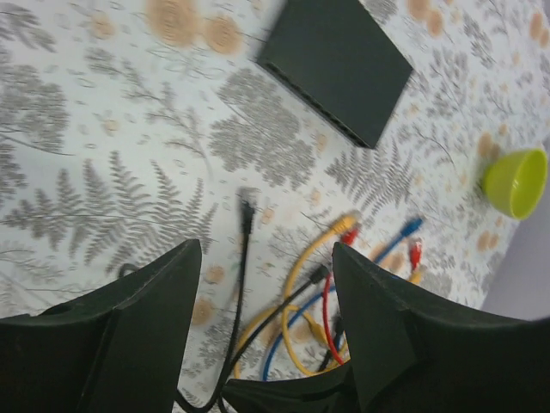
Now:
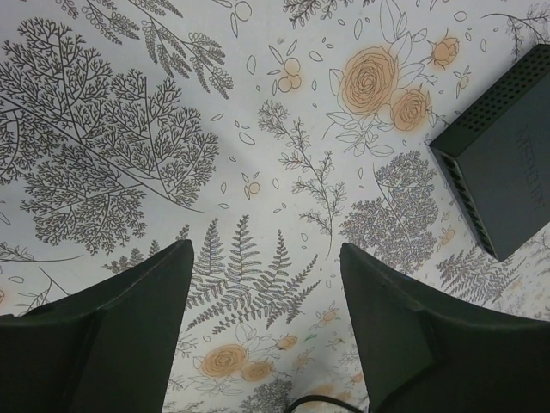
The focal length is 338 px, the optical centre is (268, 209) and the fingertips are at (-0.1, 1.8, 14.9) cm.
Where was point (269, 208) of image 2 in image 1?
[133, 141]
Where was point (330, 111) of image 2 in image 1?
[149, 48]
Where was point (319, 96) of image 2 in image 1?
[134, 37]
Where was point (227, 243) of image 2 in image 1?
[108, 180]
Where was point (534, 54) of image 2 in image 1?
out of view
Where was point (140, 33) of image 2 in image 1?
out of view
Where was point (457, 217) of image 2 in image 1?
[319, 122]
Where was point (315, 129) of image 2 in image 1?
[143, 65]
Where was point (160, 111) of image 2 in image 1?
out of view
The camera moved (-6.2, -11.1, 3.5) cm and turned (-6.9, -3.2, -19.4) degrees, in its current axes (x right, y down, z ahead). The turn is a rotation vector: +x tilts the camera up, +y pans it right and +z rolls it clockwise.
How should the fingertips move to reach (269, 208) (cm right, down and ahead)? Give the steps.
In image 1: (133, 141)
Lens distortion: small
With the camera's turn undone = (133, 141) rotated by (6.9, 3.2, 19.4) degrees = (187, 60)
Shift in y = 60 - 208 = -148 px
Pixels from centre = 60 - 209 = -149 px
Depth = (focal length * move down - pixels from centre * move ahead) / shift = (338 * (-11.1) - (-149) * 3.5) / (-148) = (-3751.8 - (-521.5)) / (-148) = -3230.3 / (-148) = 21.8 cm
Right of the camera = (x - centre x) * depth / focal length = (269 - 268) * 21.8 / 338 = 0.1 cm
Down from the camera = (y - centre y) * depth / focal length = (208 - 209) * 21.8 / 338 = -0.1 cm
Offset = (right, down, depth) - fingertips = (0.1, -0.1, 21.8) - (-0.1, 1.8, 14.9) = (0.2, -1.9, 6.9) cm
Between the fingers? no
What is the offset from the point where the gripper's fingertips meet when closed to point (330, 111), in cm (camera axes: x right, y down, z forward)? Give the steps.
In image 1: (149, 48)
Lens distortion: small
With the camera's turn undone = (149, 48) rotated by (6.9, 3.2, 19.4) degrees = (232, -32)
Shift in y = -32 - 111 = -143 px
Pixels from centre = -32 - 209 = -241 px
Depth = (focal length * move down - pixels from centre * move ahead) / shift = (338 * (-11.1) - (-241) * 3.5) / (-143) = (-3751.8 - (-843.5)) / (-143) = -2908.3 / (-143) = 20.3 cm
Right of the camera = (x - centre x) * depth / focal length = (330 - 268) * 20.3 / 338 = 3.7 cm
Down from the camera = (y - centre y) * depth / focal length = (111 - 209) * 20.3 / 338 = -5.9 cm
Offset = (right, down, depth) - fingertips = (3.7, -5.9, 20.3) - (-0.1, 1.8, 14.9) = (3.8, -7.7, 5.4) cm
Between the fingers? no
